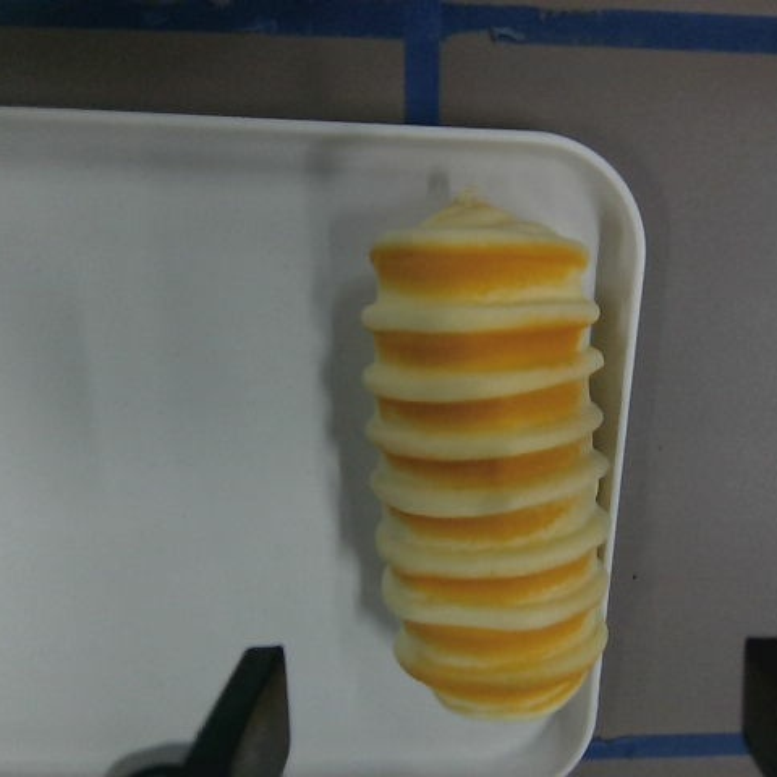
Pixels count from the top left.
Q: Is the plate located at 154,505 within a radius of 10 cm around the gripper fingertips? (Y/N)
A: N.
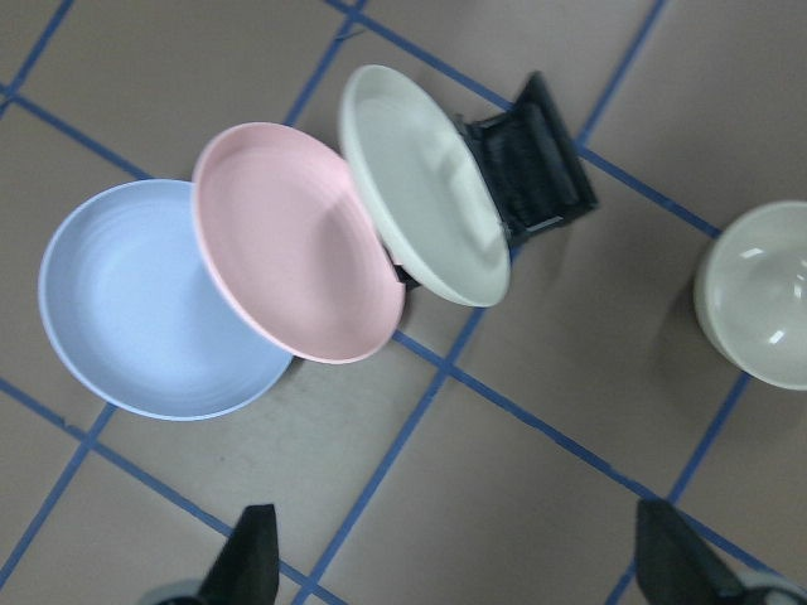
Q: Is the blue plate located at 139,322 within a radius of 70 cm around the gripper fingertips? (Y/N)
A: Y.
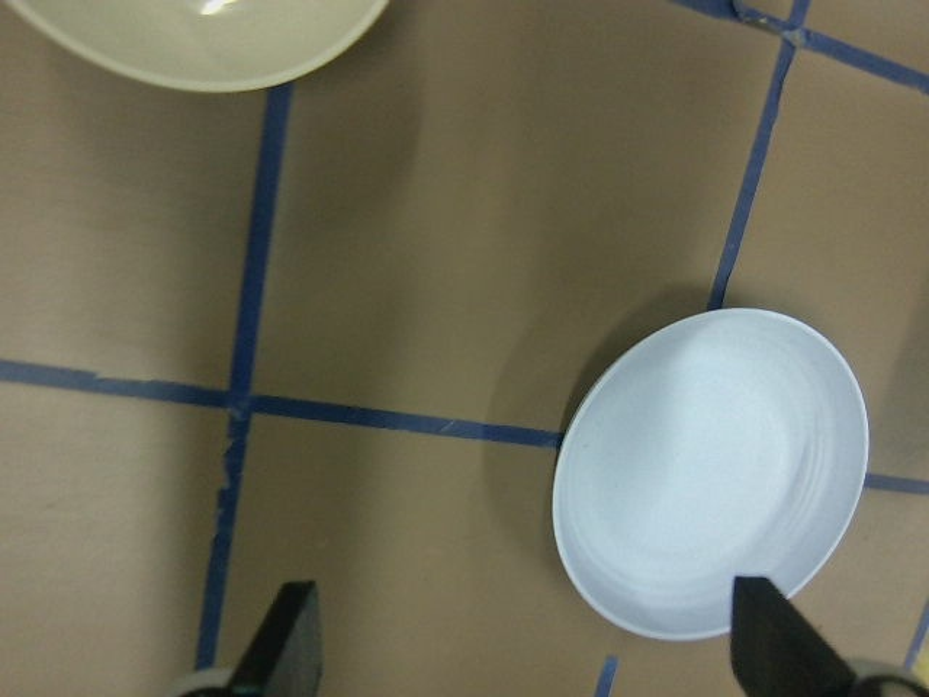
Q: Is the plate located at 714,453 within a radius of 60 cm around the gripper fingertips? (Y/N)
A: Y.
